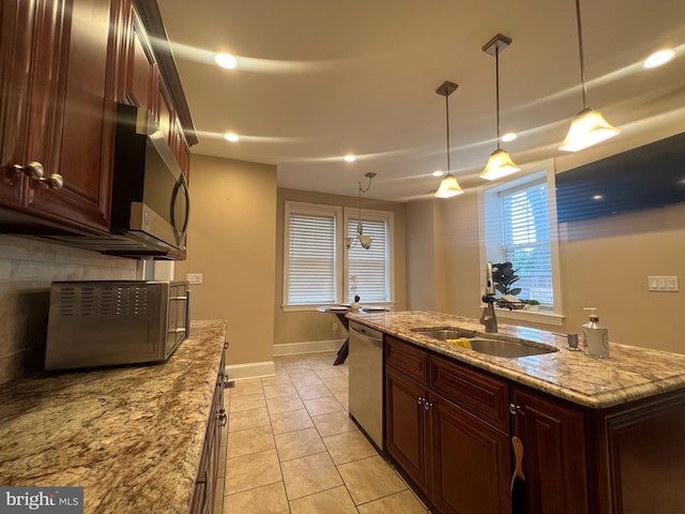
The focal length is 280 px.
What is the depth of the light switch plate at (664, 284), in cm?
230.7
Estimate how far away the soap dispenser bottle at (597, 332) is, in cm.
122.7
